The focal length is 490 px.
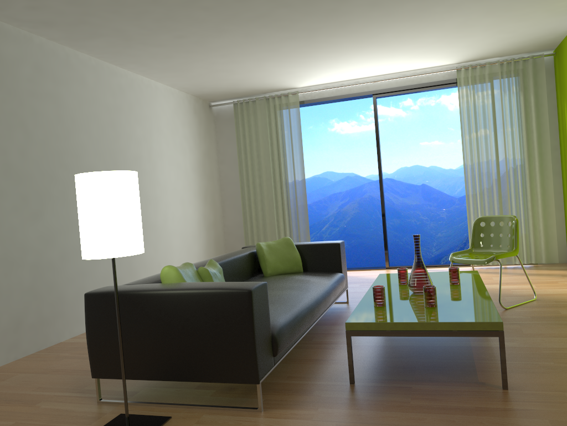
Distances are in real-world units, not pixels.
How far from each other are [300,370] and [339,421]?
29.5 inches

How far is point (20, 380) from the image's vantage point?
327cm

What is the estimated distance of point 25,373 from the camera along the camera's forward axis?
342 cm

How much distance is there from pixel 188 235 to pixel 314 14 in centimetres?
337

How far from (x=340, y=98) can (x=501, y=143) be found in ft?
7.20

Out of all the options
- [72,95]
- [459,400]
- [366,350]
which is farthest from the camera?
[72,95]

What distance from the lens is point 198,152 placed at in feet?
22.7

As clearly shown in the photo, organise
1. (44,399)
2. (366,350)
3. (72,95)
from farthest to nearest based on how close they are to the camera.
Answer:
(72,95) → (366,350) → (44,399)

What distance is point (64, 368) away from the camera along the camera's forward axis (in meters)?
3.47

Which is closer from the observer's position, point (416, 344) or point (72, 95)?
point (416, 344)

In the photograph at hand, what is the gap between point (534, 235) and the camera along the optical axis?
6120 mm

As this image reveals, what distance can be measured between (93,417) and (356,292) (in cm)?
332

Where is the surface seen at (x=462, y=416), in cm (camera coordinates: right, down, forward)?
(81, 93, 224)

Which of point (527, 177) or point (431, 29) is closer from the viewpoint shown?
point (431, 29)

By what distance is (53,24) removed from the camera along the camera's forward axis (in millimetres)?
3996

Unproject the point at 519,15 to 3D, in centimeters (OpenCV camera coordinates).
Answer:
(225, -188, 468)

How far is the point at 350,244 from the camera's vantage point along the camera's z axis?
1303cm

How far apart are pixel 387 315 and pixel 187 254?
405cm

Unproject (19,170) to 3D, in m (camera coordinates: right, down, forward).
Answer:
(-2.11, -0.34, 3.93)

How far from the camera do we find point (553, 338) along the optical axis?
3.25m

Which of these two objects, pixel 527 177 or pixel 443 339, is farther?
pixel 527 177

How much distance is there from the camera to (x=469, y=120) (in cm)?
631

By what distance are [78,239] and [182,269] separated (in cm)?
197
